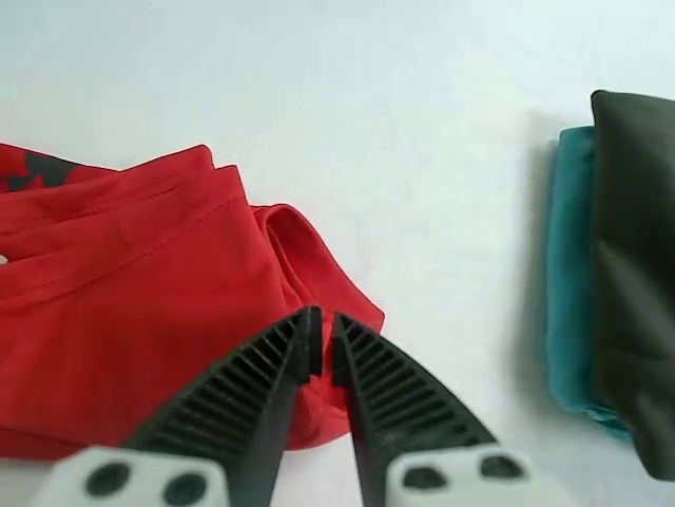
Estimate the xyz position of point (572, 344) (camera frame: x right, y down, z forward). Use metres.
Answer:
(0.079, 0.032, 0.168)

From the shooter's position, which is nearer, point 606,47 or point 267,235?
point 267,235

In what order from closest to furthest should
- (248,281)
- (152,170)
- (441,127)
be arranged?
(248,281), (152,170), (441,127)

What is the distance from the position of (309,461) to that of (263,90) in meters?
0.172

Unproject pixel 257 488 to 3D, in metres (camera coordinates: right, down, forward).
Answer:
(-0.017, 0.044, 0.090)

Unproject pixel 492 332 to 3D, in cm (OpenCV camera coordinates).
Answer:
(5.8, 3.1, 19.1)

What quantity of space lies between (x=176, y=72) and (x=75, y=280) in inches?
4.90

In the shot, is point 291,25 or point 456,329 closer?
point 456,329

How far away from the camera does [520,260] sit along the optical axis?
8.09 inches

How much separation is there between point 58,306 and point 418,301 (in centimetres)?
13.1

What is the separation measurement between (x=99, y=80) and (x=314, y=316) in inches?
7.12

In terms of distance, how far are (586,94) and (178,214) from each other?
21.5 centimetres

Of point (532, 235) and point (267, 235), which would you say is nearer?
point (267, 235)

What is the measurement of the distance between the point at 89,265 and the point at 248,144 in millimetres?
90

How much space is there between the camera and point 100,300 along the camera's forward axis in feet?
0.527

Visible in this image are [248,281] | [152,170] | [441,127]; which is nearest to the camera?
[248,281]

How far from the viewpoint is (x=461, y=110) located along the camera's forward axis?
24.1 centimetres

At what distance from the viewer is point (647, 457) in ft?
0.450

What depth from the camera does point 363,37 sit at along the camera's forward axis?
0.851 ft

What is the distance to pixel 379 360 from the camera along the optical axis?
0.109 m

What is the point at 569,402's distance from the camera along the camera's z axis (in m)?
0.160

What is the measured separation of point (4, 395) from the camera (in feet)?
0.491

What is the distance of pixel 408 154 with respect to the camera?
0.743 feet
